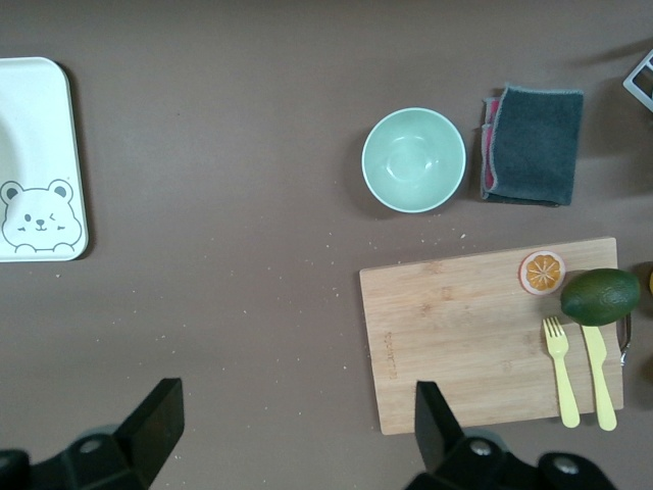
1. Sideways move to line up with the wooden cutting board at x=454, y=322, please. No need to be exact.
18 cm right
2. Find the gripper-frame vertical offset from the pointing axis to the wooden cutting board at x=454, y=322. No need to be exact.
8 cm down
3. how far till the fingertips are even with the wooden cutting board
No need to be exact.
35 cm
